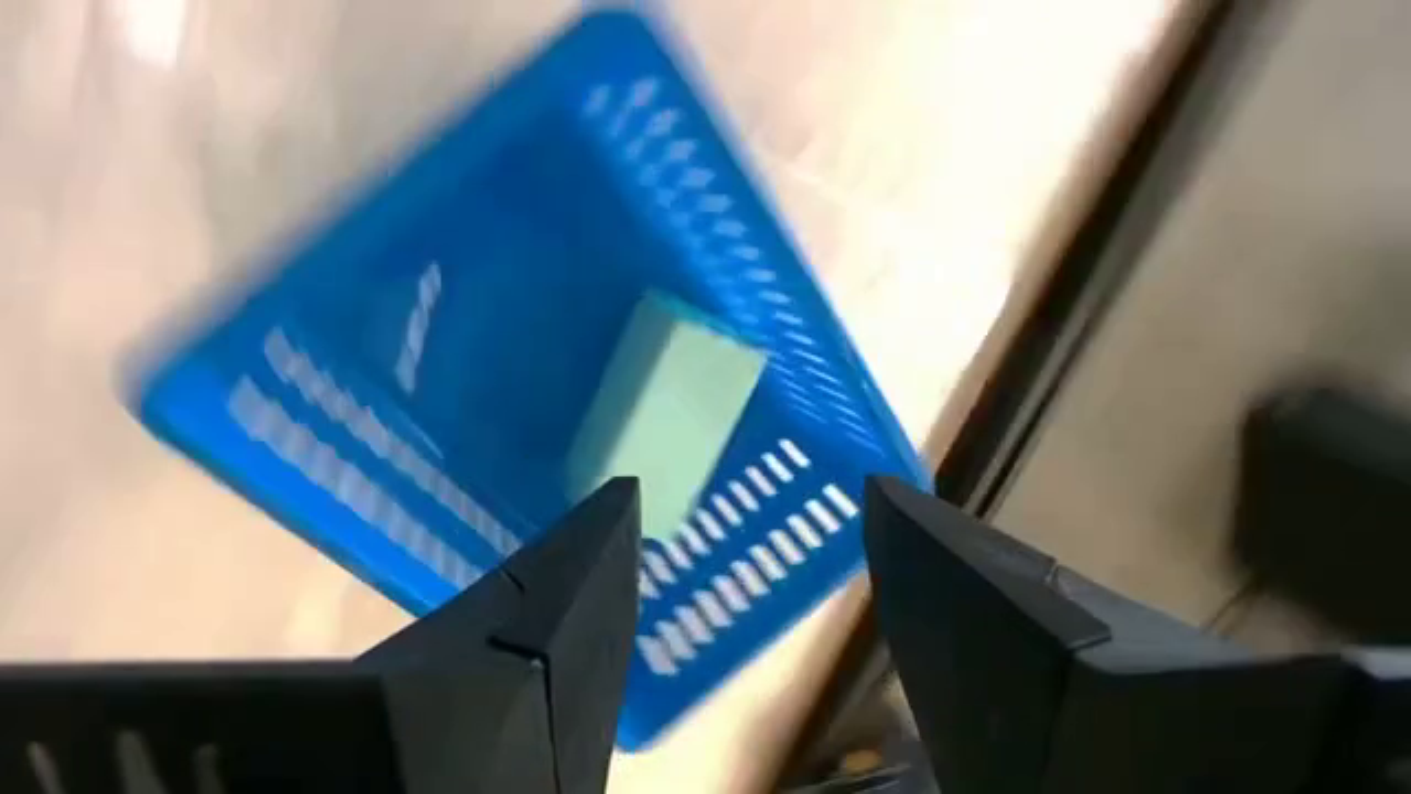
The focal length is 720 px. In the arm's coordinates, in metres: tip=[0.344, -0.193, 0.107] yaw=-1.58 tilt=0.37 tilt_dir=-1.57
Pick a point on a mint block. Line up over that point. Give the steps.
Mint block: at (688, 398)
Going straight down, the gripper lands at: (595, 327)
Gap right in the image: about 0.019 m
Gap up in the image: about -0.015 m
Image right, in the arm's axes = (cos(yaw), sin(yaw)) = (cos(-1.58), sin(-1.58)) = (-0.009, -1.000)
Image up, in the arm's axes = (-sin(yaw), cos(yaw)) = (1.000, -0.009)
Move = gap right * image right + gap up * image up = 0.019 * (-0.009, -1.000) + (-0.015) * (1.000, -0.009) = (-0.015, -0.019) m
Target = tip + move = (0.344, -0.193) + (-0.015, -0.019) = (0.329, -0.212) m
Length of the move = sqrt((-0.015)^2 + (-0.019)^2) = 0.024 m
Lined up to begin with (within 0.02 m)? 0.024 >= 0.02, so no
